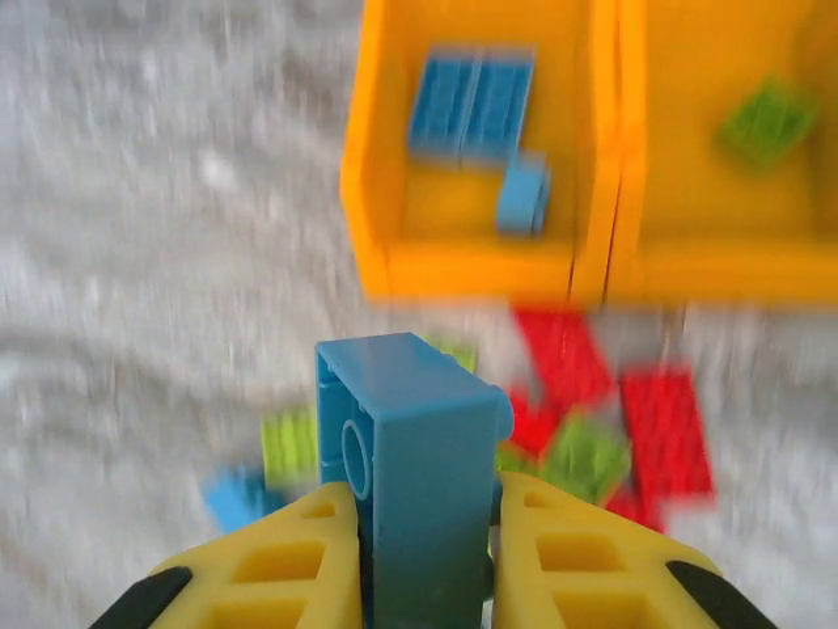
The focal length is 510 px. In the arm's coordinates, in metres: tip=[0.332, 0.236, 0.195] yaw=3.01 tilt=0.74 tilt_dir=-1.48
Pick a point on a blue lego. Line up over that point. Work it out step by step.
Blue lego: pixel (419, 439)
Where the gripper would land: (426, 508)
Offset right in the picture: about 0.005 m
Offset up in the picture: about 0.012 m
Picture right, in the arm's axes = (cos(yaw), sin(yaw)) = (cos(3.01), sin(3.01)) = (-0.991, 0.131)
Picture up, in the arm's axes = (-sin(yaw), cos(yaw)) = (-0.131, -0.991)
Move = offset right * picture right + offset up * picture up = 0.005 * (-0.991, 0.131) + 0.012 * (-0.131, -0.991) = (-0.007, -0.011) m
Goal = tip + move = (0.332, 0.236) + (-0.007, -0.011) = (0.325, 0.225) m
Distance to move = sqrt((-0.007)^2 + (-0.011)^2) = 0.013 m
Lined up before moving (within 0.02 m)? 0.013 < 0.02, so yes
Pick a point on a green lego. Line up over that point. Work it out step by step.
Green lego: pixel (770, 121)
Where the gripper would land: (426, 508)
Offset right in the picture: about 0.151 m
Offset up in the picture: about 0.170 m
Picture right, in the arm's axes = (cos(yaw), sin(yaw)) = (cos(3.01), sin(3.01)) = (-0.991, 0.131)
Picture up, in the arm's axes = (-sin(yaw), cos(yaw)) = (-0.131, -0.991)
Move = offset right * picture right + offset up * picture up = 0.151 * (-0.991, 0.131) + 0.170 * (-0.131, -0.991) = (-0.172, -0.149) m
Goal = tip + move = (0.332, 0.236) + (-0.172, -0.149) = (0.160, 0.087) m
Distance to move = sqrt((-0.172)^2 + (-0.149)^2) = 0.228 m
Lined up before moving (within 0.02 m)? 0.228 >= 0.02, so no
